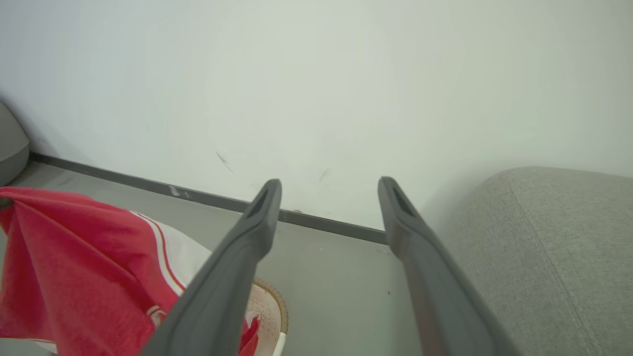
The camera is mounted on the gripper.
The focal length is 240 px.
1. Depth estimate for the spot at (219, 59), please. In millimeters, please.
451
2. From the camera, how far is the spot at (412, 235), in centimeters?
7.7
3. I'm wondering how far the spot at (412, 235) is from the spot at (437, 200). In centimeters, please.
48.2
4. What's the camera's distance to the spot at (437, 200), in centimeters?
50.4
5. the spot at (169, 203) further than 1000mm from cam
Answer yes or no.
no
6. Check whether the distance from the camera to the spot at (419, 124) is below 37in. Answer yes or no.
yes
